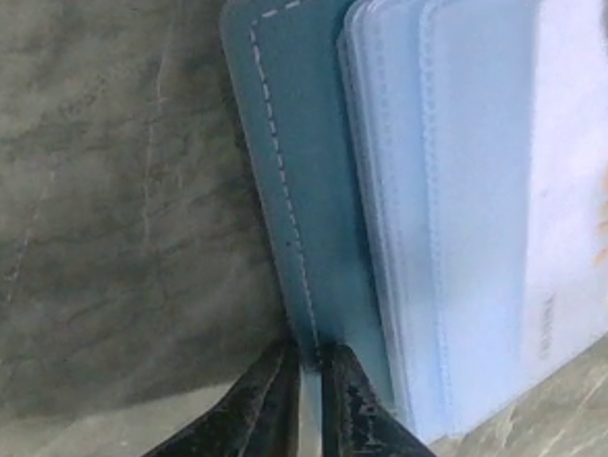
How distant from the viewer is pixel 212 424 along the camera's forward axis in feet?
0.331

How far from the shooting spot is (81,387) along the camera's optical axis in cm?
13.3

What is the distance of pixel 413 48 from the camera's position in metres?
0.106

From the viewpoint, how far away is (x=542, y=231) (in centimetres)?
13.8

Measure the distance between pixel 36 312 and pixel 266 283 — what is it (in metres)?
0.037

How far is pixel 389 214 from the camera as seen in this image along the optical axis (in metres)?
0.123

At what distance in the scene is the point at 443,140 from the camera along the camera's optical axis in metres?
0.117

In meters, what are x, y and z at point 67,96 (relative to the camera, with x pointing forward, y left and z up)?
(0.104, 0.029, 0.016)

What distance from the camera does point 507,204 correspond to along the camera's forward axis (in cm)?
13.0

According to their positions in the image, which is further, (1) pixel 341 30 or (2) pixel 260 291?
(2) pixel 260 291

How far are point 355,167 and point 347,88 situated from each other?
14 millimetres

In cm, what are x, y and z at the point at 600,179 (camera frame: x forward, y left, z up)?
(13.8, -5.1, 0.8)

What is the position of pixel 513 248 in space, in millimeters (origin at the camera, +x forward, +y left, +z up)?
(137, -36, -3)

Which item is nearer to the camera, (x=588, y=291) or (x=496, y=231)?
(x=496, y=231)

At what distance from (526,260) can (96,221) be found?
7.3cm

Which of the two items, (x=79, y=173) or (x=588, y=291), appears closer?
(x=79, y=173)

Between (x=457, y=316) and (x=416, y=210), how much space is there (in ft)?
0.092

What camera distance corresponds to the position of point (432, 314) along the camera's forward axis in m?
0.140

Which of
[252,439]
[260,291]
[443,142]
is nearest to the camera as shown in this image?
[252,439]

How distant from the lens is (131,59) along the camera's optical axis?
0.343 ft

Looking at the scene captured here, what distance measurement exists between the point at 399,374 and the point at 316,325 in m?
0.020

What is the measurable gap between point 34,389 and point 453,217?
71 millimetres

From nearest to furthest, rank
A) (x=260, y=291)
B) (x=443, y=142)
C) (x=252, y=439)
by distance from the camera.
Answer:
(x=252, y=439), (x=443, y=142), (x=260, y=291)
